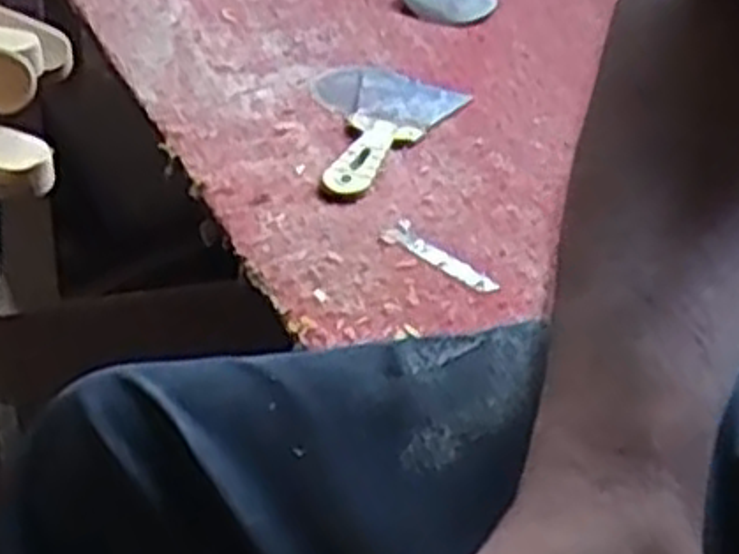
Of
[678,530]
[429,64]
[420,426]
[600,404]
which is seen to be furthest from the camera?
[429,64]

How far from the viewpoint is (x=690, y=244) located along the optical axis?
33.0cm

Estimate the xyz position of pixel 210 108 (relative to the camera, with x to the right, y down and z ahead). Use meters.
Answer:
(-0.133, -0.141, 0.945)

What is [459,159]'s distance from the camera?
2.971 feet

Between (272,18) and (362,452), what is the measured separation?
721 millimetres

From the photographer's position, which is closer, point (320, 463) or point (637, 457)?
point (637, 457)

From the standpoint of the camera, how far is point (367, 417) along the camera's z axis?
48.7cm

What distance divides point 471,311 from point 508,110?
298mm

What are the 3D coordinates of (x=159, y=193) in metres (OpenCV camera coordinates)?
(-0.246, -0.099, 1.333)

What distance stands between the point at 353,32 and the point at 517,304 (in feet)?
1.446

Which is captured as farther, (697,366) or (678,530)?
(697,366)

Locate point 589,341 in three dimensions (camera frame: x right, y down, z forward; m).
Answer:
(0.062, 0.018, 0.313)

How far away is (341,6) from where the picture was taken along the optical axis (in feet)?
3.779

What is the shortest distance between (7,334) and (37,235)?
0.326 ft

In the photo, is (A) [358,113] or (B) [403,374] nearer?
(B) [403,374]

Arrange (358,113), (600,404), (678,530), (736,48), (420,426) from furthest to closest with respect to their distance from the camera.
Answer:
(358,113) > (420,426) > (736,48) > (600,404) > (678,530)

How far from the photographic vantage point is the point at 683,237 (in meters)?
0.332

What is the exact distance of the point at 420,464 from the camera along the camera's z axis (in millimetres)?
462

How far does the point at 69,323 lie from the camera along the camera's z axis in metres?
1.035

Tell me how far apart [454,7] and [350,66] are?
7.07 inches

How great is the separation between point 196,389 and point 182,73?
1.720 ft

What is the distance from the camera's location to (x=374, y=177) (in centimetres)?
86.9

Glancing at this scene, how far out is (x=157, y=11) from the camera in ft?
3.621
